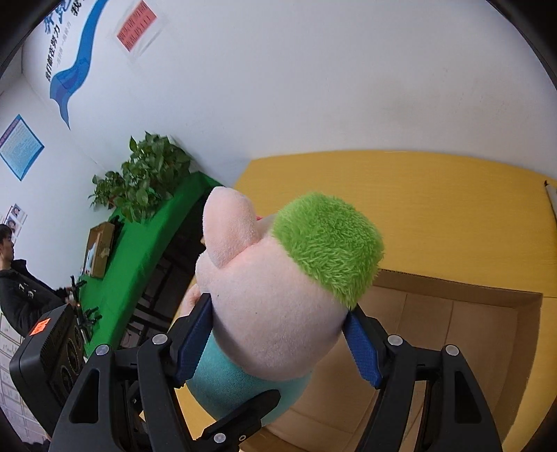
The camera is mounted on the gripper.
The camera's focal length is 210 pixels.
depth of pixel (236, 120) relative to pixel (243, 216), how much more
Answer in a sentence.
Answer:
Depth-wise, pixel (236, 120) exceeds pixel (243, 216) by 20.9 inches.
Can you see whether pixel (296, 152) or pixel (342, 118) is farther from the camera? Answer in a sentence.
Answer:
Of pixel (296, 152) and pixel (342, 118), the more distant from the viewpoint is pixel (296, 152).
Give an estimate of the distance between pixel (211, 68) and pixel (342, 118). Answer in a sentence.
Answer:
From pixel (211, 68) to pixel (342, 118) it is 16.5 inches.
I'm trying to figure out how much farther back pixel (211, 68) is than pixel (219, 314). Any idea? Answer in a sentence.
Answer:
Along the optical axis, pixel (211, 68) is offset behind pixel (219, 314) by 14.6 inches.
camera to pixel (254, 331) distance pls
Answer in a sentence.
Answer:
In camera coordinates, pixel (254, 331) has a depth of 3.4 inches.
